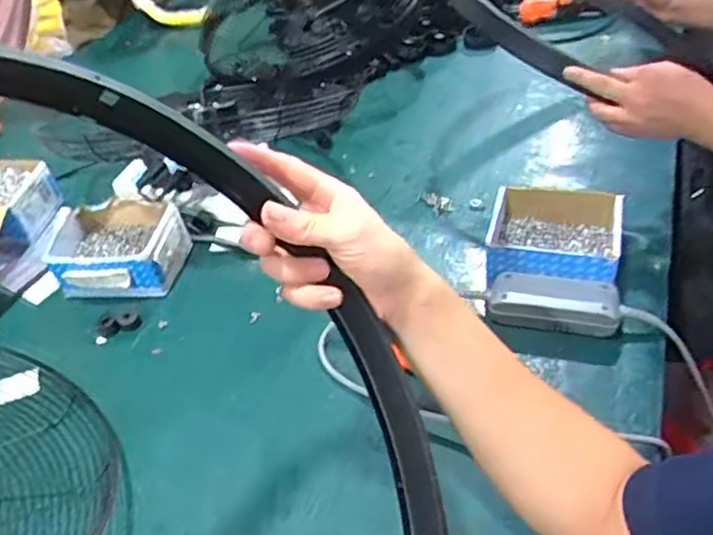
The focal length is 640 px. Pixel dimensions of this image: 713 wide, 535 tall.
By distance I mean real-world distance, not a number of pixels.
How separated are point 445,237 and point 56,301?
496 mm

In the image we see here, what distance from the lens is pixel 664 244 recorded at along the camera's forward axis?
2.335 ft

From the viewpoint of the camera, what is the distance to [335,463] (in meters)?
0.589

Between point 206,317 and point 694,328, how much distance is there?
633 millimetres

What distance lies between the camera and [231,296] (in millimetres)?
764

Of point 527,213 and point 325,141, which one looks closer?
point 527,213

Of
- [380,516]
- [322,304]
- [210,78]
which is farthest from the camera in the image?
[210,78]

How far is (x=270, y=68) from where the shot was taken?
4.107 feet

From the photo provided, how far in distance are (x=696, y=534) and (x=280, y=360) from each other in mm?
424

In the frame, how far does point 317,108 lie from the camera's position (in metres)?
1.003

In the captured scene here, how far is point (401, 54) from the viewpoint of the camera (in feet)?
3.864

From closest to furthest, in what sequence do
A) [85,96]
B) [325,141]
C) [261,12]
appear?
1. [85,96]
2. [325,141]
3. [261,12]

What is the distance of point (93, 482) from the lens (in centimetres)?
59.6

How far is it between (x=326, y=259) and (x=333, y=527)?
0.847 ft

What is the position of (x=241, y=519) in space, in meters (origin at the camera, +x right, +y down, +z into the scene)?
(-0.102, 0.223, 0.561)

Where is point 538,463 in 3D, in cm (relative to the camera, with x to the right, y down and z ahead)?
(12.3, 13.2, 43.8)

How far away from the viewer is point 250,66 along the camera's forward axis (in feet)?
4.016

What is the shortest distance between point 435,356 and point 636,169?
51.6cm

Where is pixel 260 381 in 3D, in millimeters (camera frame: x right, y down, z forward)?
(-102, 121, 675)

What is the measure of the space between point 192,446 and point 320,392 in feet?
0.446

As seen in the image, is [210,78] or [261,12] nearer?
[210,78]

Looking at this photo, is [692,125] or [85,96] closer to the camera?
[85,96]

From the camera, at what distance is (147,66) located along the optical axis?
1.403 metres
